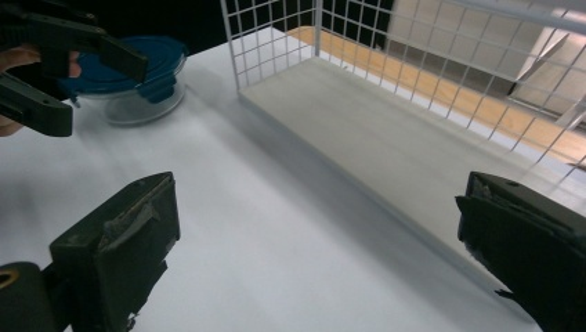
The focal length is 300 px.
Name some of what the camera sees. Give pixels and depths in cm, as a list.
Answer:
- blue lid [163,56]: 39.2 cm

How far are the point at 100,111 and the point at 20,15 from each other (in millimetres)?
200

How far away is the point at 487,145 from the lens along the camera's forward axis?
1.073 feet

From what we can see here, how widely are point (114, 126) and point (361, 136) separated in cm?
31.7

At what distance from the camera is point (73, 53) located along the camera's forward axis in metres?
0.238

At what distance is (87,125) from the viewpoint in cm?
39.4

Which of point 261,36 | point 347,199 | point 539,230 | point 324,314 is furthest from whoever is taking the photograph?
point 261,36

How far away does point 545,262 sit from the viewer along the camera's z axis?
6.5cm

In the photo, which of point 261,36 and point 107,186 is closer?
point 107,186

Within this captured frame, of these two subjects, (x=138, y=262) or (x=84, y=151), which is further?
(x=84, y=151)

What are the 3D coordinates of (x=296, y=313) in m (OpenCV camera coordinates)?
(0.003, 0.114, 0.231)

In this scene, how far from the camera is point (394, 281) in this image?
0.803ft

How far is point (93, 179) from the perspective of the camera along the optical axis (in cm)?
33.0

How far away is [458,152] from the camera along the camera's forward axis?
322mm

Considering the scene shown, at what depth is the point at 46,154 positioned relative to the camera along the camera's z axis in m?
0.358

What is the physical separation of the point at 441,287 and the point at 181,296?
0.686 ft

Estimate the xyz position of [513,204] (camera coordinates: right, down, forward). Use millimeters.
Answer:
(54, 9, 73)

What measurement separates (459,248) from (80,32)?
0.343m
